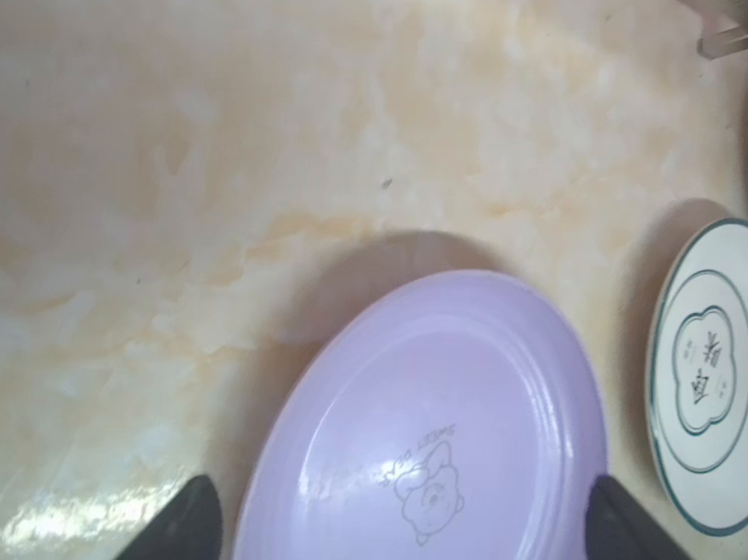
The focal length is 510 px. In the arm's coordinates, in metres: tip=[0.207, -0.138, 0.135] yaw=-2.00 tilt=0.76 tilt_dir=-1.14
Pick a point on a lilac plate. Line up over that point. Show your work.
Lilac plate: pixel (434, 456)
Where the gripper would land: (224, 381)
Offset right in the image ~ 0.101 m
Offset up in the image ~ -0.045 m
Image right, in the arm's axes = (cos(yaw), sin(yaw)) = (cos(-2.00), sin(-2.00)) = (-0.416, -0.909)
Image up, in the arm's axes = (-sin(yaw), cos(yaw)) = (0.909, -0.416)
Move = offset right * image right + offset up * image up = 0.101 * (-0.416, -0.909) + (-0.045) * (0.909, -0.416) = (-0.083, -0.073) m
New position = tip + move = (0.207, -0.138) + (-0.083, -0.073) = (0.124, -0.211) m
Length of the move = sqrt((-0.083)**2 + (-0.073)**2) = 0.111 m
Lined up before moving (within 0.02 m)? 0.111 >= 0.02, so no
